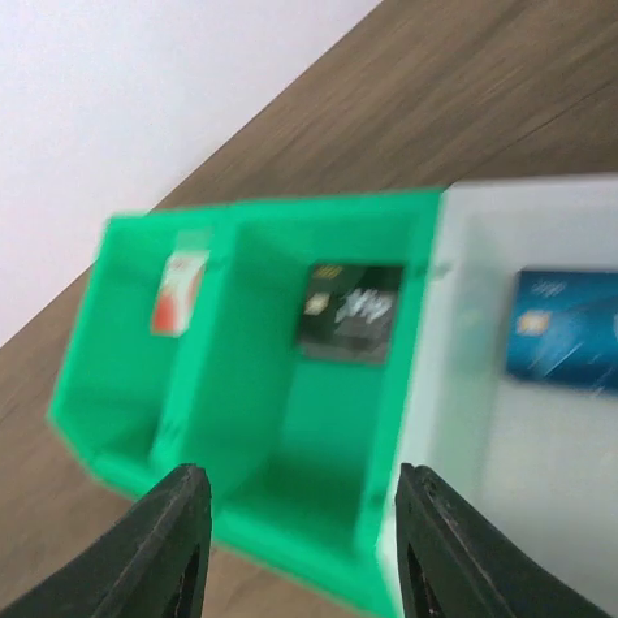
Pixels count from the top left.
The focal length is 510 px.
- Quick one: tapping the red-and-white card at [181, 289] to move it farther from the black card at [350, 310]. left or right side, as seen in the image? Answer in JSON.
- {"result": "right"}
- If the red-and-white card at [181, 289] got shoved away from the black card at [350, 310], would it move to the right from the camera's view? Answer in JSON.
- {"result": "no"}
- If you stood behind the camera looking the way it points, which hand would be on the side of the blue card at [610, 336]: right or left? Answer in JSON.
- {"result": "right"}
- In a depth image where larger numbers mean farther from the camera, which would have the smaller value, the red-and-white card at [181, 289] or the blue card at [610, 336]? Answer in JSON.
- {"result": "the blue card"}
